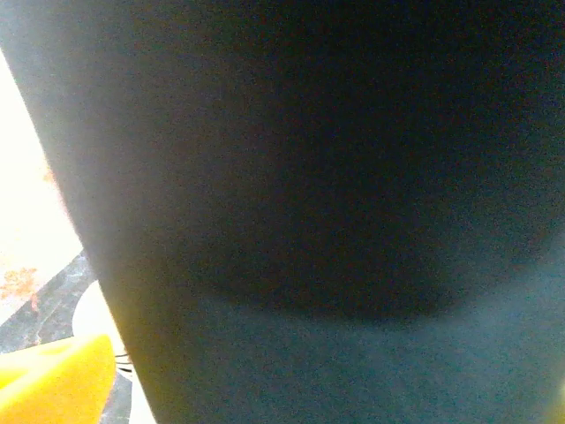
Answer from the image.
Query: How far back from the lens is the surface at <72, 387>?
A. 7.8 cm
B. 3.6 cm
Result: A. 7.8 cm
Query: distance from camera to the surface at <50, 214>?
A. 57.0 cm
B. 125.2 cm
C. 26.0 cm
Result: A. 57.0 cm
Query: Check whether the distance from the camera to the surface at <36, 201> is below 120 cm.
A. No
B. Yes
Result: B. Yes
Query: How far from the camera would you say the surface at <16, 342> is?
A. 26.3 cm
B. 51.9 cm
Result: B. 51.9 cm
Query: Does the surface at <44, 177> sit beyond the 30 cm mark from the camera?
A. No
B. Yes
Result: B. Yes
